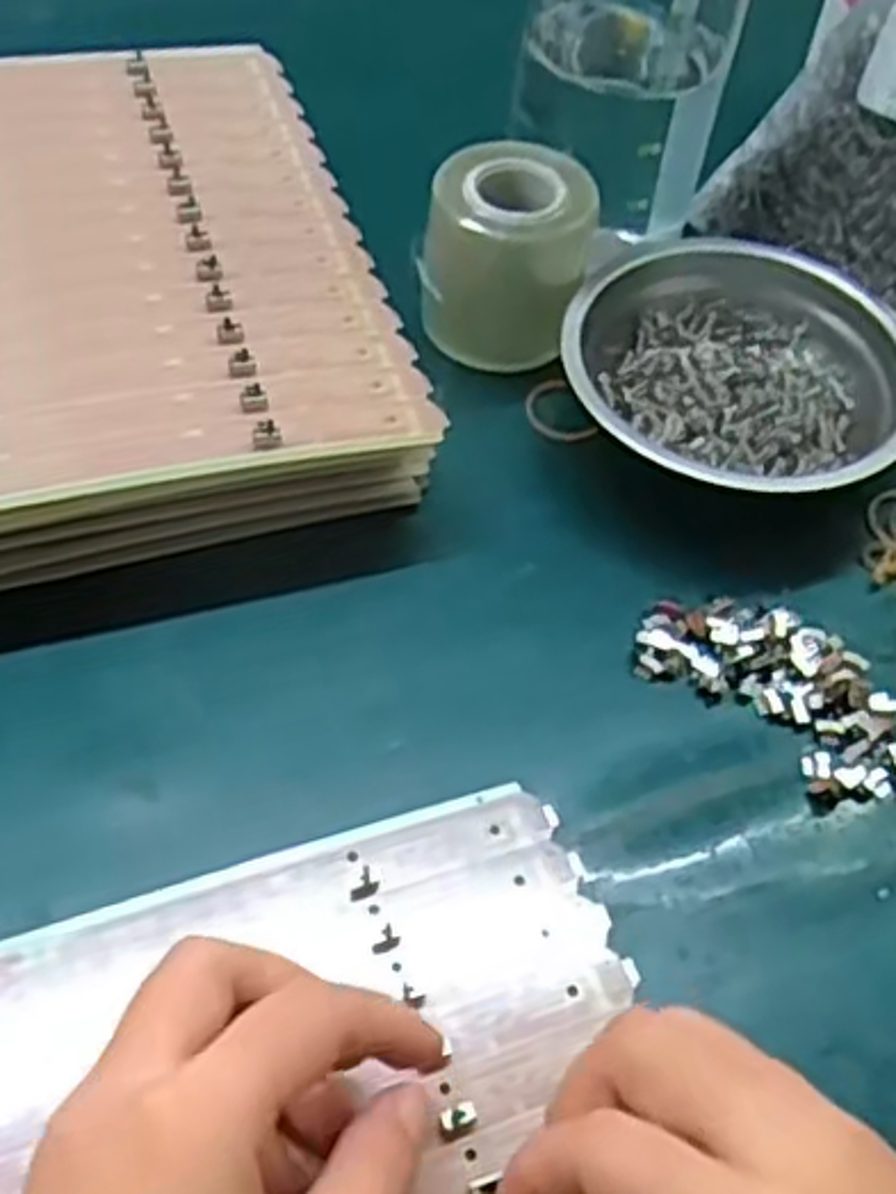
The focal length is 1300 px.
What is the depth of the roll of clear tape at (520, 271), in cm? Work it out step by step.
Endpoints: (508, 139), (508, 373)
Real size ≈ 8.9 cm
Size in pixels = 373 - 139 = 234 px
Depth = focal length × real size / size in pixels = 1300 × 8.9 / 234 = 49.4 cm
